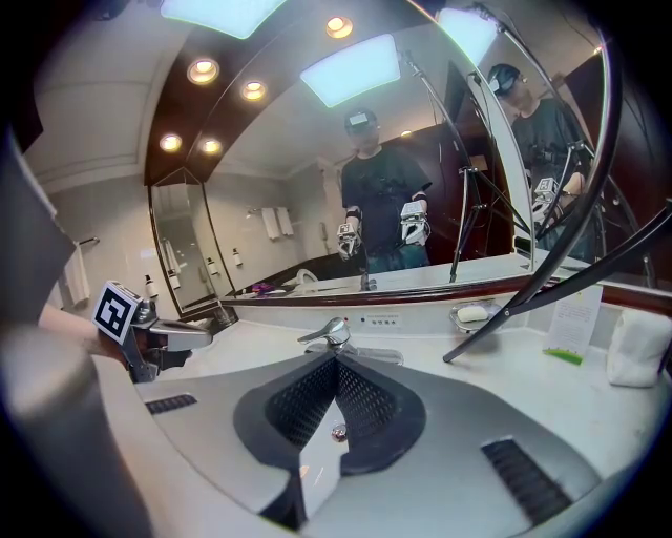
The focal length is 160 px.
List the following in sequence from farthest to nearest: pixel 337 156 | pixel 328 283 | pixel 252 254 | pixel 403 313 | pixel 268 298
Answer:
pixel 337 156, pixel 252 254, pixel 328 283, pixel 268 298, pixel 403 313

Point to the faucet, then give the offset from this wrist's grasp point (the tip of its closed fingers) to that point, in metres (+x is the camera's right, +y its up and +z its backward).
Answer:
(331, 337), offset (-0.007, -0.089, -0.222)

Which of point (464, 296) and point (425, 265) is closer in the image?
point (464, 296)

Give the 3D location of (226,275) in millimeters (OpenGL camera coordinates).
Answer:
(-1034, -35, -1297)

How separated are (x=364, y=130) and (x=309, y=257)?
66.54 inches

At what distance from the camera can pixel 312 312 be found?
507 mm

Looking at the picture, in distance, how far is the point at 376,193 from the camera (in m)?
0.84

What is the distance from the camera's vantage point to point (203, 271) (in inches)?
45.71

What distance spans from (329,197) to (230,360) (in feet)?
6.22

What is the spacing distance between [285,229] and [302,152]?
971 millimetres

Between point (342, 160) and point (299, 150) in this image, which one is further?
point (342, 160)

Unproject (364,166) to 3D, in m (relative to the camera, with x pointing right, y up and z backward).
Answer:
(0.158, 0.616, -0.821)

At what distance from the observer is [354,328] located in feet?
1.47

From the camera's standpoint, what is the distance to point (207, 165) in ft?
2.95

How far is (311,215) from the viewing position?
1988mm

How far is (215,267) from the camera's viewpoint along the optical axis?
1.23 meters

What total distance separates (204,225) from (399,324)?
1.64 m

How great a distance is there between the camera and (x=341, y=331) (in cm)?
33.4
